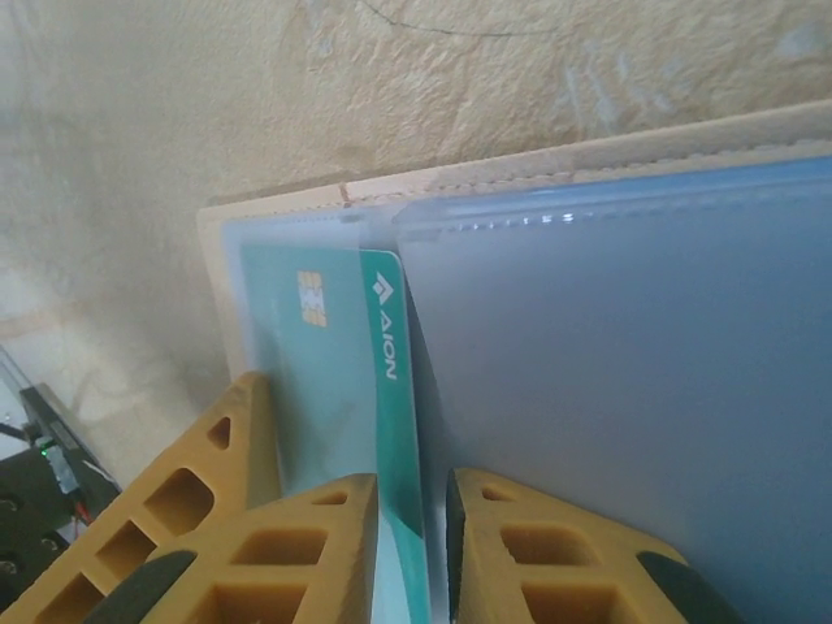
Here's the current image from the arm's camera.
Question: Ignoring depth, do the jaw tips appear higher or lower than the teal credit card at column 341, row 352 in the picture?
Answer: lower

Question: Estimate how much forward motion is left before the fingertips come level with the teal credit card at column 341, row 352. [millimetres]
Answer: approx. 20 mm

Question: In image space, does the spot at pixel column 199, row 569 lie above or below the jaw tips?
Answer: below

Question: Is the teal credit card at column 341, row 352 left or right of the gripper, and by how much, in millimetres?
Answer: left: 15 mm

